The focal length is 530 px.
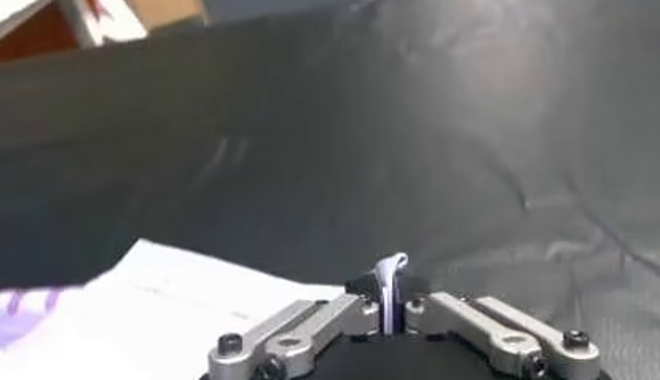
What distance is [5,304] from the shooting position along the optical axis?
0.28 m

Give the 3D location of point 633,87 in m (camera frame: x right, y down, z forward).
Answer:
(0.191, -0.064, 0.314)

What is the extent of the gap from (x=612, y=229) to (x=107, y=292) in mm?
254

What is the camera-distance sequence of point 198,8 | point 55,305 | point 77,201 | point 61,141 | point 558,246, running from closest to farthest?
1. point 558,246
2. point 55,305
3. point 77,201
4. point 61,141
5. point 198,8

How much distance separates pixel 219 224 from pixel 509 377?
0.20 m

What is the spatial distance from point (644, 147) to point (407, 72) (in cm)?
17.4

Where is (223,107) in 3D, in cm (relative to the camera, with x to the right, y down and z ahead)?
(-8.2, -6.5, 41.3)

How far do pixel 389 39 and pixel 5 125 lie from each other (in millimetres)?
351

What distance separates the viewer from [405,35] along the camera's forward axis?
17.05 inches

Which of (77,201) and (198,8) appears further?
(198,8)

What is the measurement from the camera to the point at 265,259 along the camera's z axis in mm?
282

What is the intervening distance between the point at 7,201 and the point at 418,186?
295 mm

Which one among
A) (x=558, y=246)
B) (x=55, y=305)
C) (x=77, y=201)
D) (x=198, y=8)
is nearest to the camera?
(x=558, y=246)

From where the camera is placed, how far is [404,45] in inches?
16.61

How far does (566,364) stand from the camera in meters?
0.14

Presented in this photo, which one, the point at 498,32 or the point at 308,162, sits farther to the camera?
the point at 498,32

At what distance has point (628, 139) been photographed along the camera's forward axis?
28.1 cm

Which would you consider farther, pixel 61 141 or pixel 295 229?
pixel 61 141

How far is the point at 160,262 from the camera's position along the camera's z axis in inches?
11.44

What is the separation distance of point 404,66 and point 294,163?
127 mm

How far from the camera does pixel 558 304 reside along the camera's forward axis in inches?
8.66

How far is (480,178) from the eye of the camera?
28.8 cm

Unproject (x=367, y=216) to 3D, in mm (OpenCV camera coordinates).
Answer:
(21, 14, 288)
